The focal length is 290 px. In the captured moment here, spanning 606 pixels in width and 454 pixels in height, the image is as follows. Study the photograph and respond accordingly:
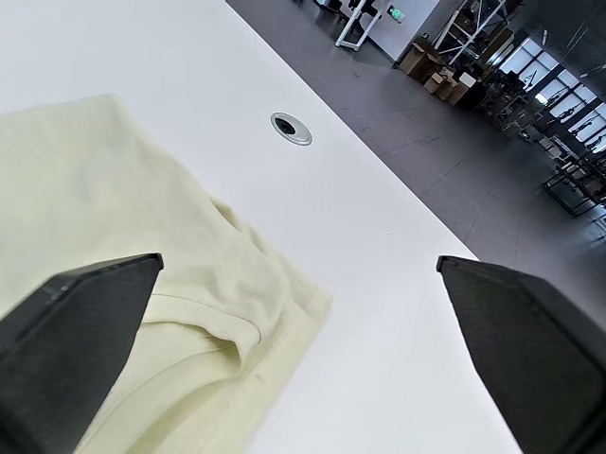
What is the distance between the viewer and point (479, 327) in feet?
0.250

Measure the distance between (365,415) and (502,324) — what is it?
157 millimetres

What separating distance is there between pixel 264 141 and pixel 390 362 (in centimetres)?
26.0

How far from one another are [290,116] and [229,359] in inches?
13.06

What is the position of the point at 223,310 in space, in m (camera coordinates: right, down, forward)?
(-0.050, 0.043, 0.183)

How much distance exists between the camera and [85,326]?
62mm

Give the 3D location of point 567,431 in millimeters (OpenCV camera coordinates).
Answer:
(46, 33, 49)

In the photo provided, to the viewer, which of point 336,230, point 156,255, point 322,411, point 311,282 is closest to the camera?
point 156,255

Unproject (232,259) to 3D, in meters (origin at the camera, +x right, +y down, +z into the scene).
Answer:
(-0.051, 0.012, 0.209)

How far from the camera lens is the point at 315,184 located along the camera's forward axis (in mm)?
328

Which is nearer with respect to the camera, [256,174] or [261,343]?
[261,343]

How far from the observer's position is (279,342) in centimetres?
19.0

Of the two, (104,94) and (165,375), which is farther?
(104,94)

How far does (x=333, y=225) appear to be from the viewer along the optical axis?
30.0 cm

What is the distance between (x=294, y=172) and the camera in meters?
0.321

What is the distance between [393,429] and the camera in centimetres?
19.4

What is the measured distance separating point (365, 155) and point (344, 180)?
10.3cm

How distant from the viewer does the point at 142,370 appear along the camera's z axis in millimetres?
144

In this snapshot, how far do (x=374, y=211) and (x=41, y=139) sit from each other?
31.4 cm

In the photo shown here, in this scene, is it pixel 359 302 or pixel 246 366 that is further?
pixel 359 302

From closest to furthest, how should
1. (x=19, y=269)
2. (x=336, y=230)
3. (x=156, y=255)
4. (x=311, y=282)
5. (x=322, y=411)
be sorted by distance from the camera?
(x=156, y=255)
(x=19, y=269)
(x=322, y=411)
(x=311, y=282)
(x=336, y=230)

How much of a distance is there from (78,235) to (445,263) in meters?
0.193

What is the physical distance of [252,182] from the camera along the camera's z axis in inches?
10.91
